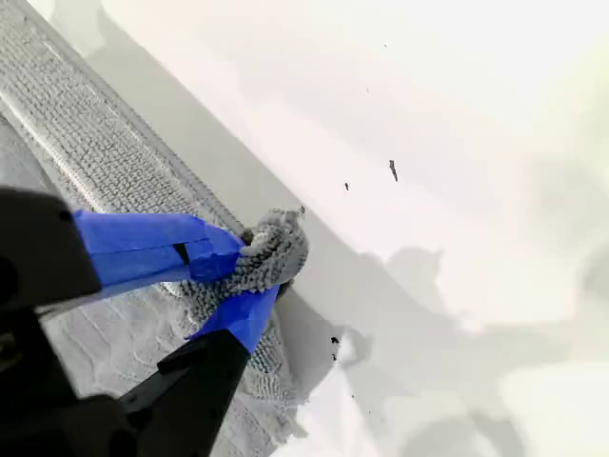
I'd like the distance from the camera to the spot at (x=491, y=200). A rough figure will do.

0.15 metres.

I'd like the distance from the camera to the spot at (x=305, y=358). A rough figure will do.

0.20 metres.

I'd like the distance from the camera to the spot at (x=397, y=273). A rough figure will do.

0.17 metres.

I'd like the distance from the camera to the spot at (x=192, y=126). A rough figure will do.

0.19 metres.

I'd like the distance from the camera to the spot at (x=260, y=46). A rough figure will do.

0.17 metres.

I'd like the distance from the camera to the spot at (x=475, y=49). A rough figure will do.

0.14 metres.

